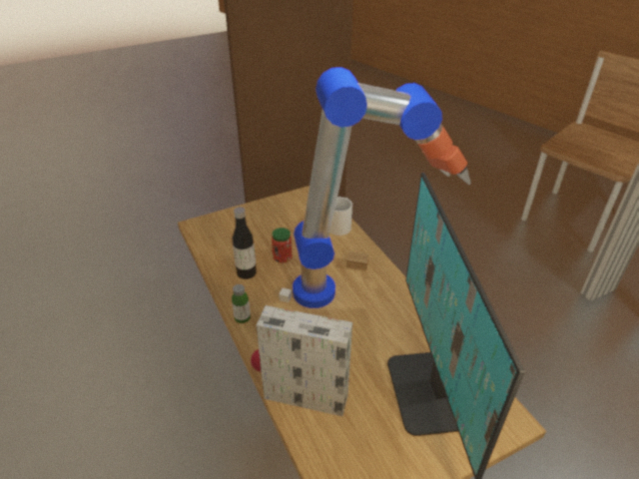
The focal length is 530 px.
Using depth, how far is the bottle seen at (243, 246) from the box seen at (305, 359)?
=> 1.6 feet
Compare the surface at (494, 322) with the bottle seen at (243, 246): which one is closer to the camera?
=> the surface at (494, 322)
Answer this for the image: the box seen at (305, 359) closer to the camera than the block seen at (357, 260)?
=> yes
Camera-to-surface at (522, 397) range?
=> 6.9 feet
